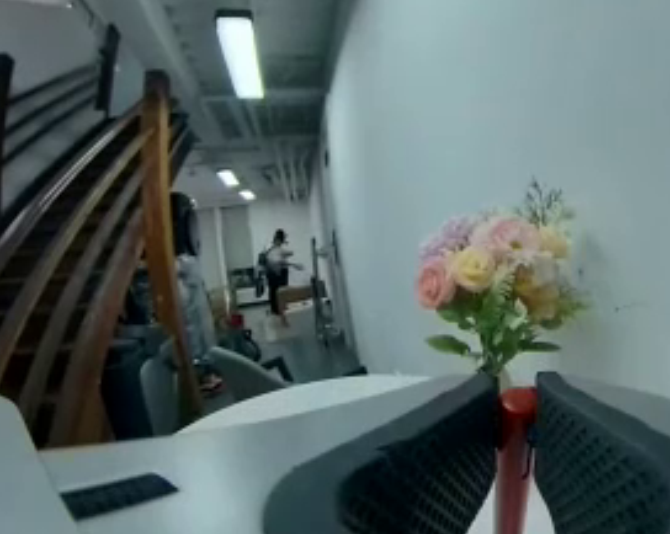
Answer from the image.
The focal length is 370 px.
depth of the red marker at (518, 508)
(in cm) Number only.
11.0
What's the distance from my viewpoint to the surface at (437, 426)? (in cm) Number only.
8.5
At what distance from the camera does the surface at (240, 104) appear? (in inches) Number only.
156.2
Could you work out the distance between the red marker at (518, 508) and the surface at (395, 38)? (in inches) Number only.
47.0
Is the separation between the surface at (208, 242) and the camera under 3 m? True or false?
False
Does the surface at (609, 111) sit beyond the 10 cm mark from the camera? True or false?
True
